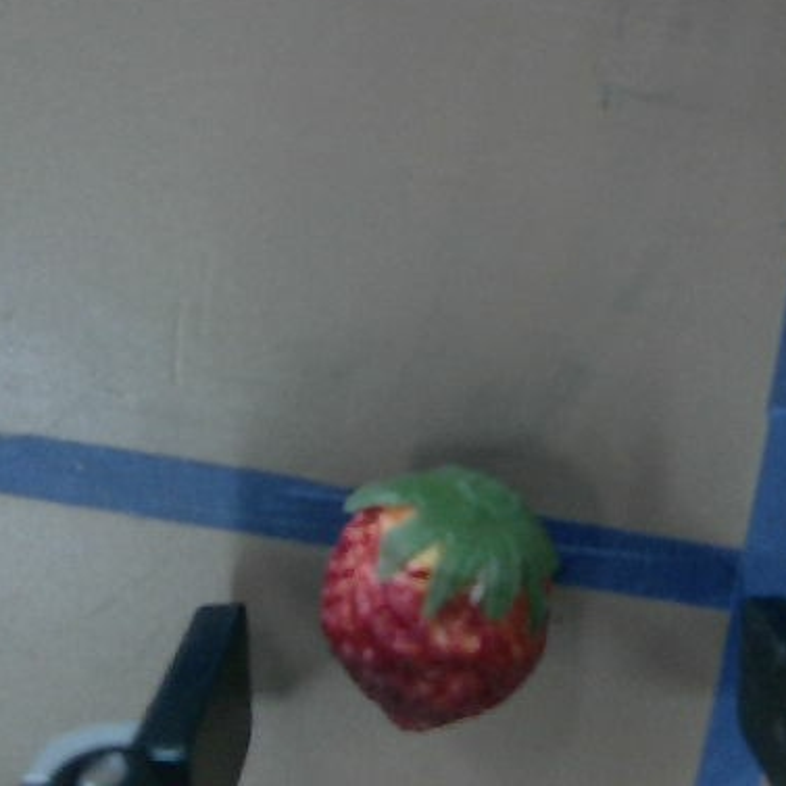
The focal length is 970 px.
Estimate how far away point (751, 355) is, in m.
0.145
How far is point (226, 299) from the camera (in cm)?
14.5
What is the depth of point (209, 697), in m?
0.124
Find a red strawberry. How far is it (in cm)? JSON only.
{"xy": [443, 566], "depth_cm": 12.2}
